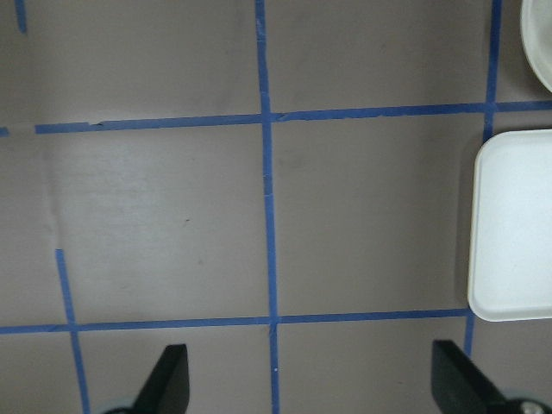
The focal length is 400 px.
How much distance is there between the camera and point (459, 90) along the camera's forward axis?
16.51 inches

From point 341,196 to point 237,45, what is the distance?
0.19 meters

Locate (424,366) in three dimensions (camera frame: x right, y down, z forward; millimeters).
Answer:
(183, 199, 500)

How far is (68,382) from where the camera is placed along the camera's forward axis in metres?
0.51

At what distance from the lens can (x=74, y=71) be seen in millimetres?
417

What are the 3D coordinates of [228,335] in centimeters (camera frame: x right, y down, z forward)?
(-6.1, 15.7, 49.0)

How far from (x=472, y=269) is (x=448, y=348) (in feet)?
1.21

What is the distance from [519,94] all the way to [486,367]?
1.082ft

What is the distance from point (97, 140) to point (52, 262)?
0.16m

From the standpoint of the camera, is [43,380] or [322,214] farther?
[43,380]

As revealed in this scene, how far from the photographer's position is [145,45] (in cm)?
41.1

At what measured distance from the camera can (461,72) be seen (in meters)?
0.41

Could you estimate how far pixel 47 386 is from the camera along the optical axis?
0.51 meters

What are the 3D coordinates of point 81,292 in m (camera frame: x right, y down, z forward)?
(-0.234, 0.102, 0.479)

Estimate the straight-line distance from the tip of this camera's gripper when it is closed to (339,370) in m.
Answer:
0.38

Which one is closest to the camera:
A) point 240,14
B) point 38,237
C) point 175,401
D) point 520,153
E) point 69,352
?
point 175,401

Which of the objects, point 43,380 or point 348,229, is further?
point 43,380

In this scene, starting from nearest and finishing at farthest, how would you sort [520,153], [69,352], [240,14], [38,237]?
[240,14], [520,153], [38,237], [69,352]

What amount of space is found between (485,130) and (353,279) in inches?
8.61

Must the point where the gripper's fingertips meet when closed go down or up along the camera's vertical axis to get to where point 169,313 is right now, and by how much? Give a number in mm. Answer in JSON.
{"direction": "down", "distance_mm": 71}

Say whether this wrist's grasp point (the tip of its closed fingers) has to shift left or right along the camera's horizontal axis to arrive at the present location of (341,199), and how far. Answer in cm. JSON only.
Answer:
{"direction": "right", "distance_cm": 5.9}

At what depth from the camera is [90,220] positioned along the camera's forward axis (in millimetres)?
456

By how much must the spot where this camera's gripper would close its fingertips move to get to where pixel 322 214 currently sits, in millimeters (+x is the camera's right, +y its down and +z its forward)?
(38, -49, 293)

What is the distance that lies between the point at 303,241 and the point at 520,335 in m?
0.29

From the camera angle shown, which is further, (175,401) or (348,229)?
(348,229)

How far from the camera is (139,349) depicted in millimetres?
497

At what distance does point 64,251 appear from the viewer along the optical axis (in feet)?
1.53
